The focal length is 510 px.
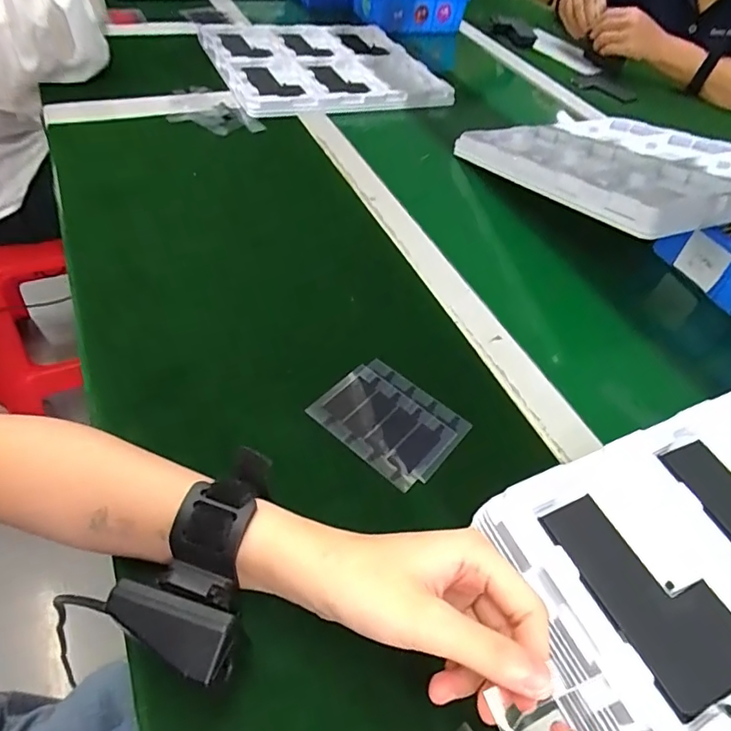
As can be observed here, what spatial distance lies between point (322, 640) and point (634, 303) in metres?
0.53

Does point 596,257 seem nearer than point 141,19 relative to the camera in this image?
Yes

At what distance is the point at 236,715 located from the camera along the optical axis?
0.829 ft

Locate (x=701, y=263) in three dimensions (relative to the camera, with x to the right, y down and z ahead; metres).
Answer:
(0.347, -0.106, 0.526)

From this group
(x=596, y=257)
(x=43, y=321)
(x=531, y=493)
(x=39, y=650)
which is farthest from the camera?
(x=43, y=321)

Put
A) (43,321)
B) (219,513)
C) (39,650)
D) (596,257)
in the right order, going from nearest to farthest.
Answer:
(219,513)
(596,257)
(39,650)
(43,321)

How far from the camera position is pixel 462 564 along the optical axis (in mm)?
229

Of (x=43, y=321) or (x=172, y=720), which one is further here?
(x=43, y=321)

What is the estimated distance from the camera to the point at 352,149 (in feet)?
2.15

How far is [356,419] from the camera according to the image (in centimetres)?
37.2

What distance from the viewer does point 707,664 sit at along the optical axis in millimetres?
251

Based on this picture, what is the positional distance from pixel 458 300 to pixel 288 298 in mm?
326

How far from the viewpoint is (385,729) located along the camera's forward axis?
9.99 inches

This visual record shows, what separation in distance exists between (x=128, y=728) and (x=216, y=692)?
144mm

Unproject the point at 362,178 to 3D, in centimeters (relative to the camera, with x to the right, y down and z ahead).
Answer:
(-0.3, -21.7, 59.2)

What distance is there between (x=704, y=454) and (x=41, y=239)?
0.97 meters

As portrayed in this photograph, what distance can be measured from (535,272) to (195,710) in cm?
59.3

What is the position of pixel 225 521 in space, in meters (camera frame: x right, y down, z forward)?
(-0.067, 0.075, 0.245)

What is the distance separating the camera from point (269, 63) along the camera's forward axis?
0.79 meters

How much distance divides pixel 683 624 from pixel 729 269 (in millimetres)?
379

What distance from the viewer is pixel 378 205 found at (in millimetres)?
566

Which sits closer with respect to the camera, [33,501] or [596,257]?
[33,501]

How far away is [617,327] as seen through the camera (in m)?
0.63
